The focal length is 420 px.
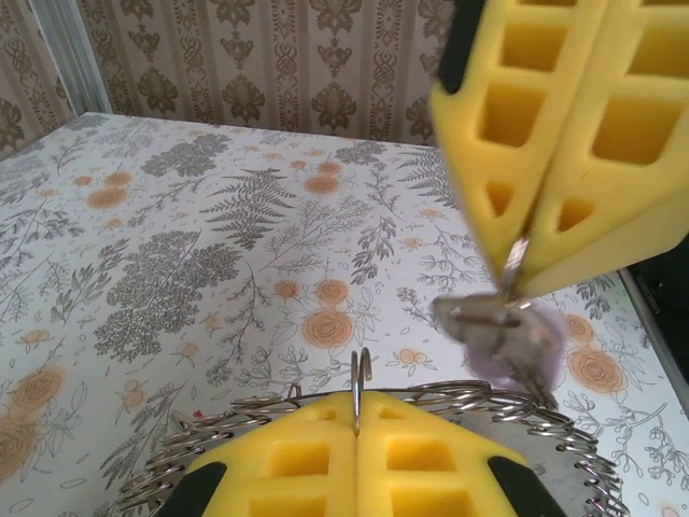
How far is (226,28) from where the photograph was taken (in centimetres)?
58.1

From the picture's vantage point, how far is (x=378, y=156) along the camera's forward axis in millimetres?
555

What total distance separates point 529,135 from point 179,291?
334 mm

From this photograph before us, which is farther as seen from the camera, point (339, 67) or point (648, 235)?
point (339, 67)

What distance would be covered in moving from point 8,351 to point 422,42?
0.553m

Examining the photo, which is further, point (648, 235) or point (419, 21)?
point (419, 21)

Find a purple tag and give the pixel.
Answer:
[551,336]

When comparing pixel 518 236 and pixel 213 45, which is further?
pixel 213 45

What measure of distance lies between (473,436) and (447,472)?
1.1 centimetres

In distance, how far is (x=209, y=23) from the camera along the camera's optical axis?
1.907 ft

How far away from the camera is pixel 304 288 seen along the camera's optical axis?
36.5 cm

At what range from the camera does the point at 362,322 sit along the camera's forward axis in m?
0.336

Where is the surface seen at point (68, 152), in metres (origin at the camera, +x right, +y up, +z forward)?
(-0.362, 0.138, 0.537)

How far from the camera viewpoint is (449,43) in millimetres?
80

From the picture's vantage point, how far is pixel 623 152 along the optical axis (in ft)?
0.234

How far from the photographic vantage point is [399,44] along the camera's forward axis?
55.7 centimetres

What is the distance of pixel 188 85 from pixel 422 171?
39.3 centimetres

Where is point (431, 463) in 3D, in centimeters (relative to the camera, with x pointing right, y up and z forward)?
(1.5, -3.6, 7.3)
